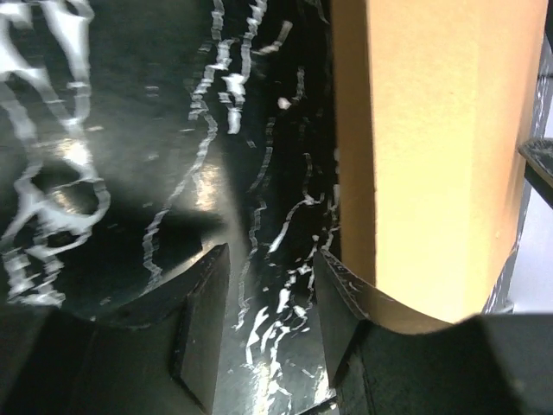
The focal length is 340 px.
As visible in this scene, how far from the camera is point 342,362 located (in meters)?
0.10

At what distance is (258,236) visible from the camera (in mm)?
178

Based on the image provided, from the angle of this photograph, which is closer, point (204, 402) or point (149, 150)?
point (204, 402)

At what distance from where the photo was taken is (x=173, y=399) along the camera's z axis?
7.4 centimetres

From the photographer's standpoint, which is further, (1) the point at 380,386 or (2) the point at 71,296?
(2) the point at 71,296

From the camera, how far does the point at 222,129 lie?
0.498 feet

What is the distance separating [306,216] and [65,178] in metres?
0.13

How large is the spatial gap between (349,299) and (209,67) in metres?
0.11

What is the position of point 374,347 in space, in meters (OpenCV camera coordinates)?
(0.020, 0.028, 0.070)

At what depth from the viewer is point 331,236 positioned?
0.22 meters

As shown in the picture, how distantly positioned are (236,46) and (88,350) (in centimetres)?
14.0

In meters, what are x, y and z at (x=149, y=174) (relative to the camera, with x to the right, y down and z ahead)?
(-0.051, -0.014, 0.133)

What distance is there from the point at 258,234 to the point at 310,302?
6.9 centimetres

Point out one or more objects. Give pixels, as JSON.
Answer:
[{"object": "box", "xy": [432, 156]}]

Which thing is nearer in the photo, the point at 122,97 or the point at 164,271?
the point at 122,97

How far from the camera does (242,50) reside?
15.2 cm

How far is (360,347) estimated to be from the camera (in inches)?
3.11

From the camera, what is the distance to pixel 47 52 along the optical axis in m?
0.10
